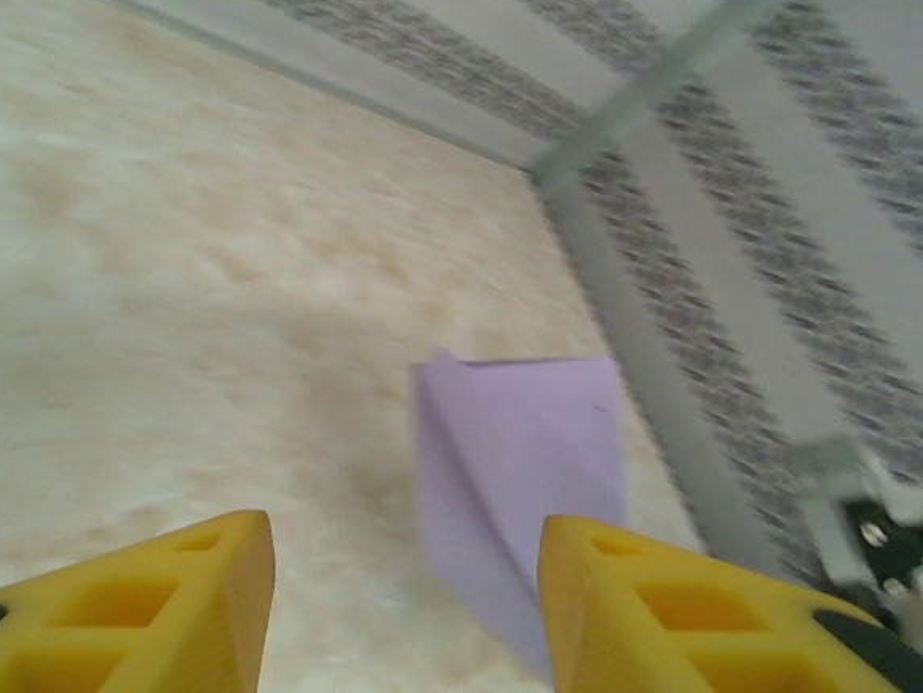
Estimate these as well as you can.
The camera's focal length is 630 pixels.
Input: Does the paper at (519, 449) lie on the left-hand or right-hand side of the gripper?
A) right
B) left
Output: A
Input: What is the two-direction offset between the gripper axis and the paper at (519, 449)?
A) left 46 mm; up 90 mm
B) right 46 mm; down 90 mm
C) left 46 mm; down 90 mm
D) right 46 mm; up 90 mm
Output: B
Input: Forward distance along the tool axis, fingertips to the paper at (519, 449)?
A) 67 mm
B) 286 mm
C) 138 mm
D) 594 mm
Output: C
